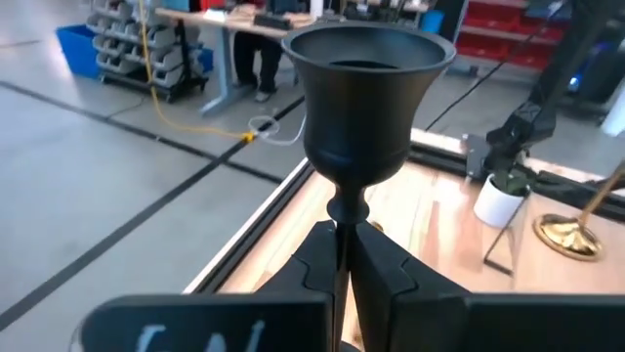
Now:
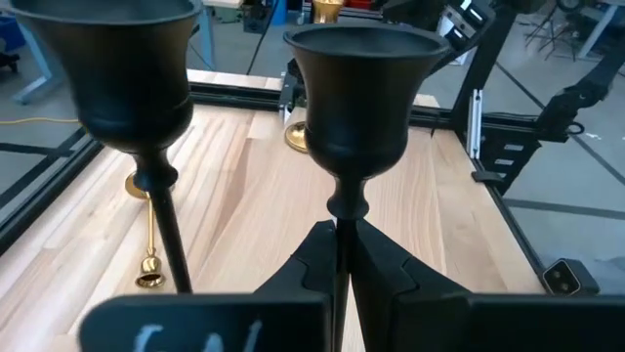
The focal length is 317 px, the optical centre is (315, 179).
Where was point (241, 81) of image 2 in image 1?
[422, 138]
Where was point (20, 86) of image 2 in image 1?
[202, 101]
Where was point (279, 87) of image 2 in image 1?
[461, 150]
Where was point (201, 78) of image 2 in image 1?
hidden
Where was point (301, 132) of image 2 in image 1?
[556, 229]
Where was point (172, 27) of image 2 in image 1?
moved
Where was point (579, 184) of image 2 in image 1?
out of view
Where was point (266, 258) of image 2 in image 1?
out of view
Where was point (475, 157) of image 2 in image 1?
out of view
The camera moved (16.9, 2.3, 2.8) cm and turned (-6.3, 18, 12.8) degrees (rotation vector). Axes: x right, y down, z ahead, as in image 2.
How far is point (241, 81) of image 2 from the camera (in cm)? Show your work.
Same point in image 1: (422, 138)
Lens distortion: small
Corrected for the turn = (422, 138) rotated by (6.3, -18, -12.8) degrees = (305, 93)
Parallax in x = 305 - 241 = 64 px
Pixels from centre = 305 - 315 = -10 px
Depth = (focal length × move right - pixels from centre × move ahead) / parallax = (317 × 16.9 - (-10) × 2.8) / 64 = (5357.3 - (-28)) / 64 = 5385.3 / 64 = 84.1 cm
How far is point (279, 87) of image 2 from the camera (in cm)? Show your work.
Same point in image 1: (461, 150)
Lens distortion: small
Corrected for the turn = (461, 150) rotated by (6.3, -18, -12.8) degrees = (342, 99)
Parallax in x = 342 - 279 = 63 px
Pixels from centre = 342 - 315 = 27 px
Depth = (focal length × move right - pixels from centre × move ahead) / parallax = (317 × 16.9 - 27 × 2.8) / 63 = (5357.3 - 75.6) / 63 = 5281.7 / 63 = 83.8 cm
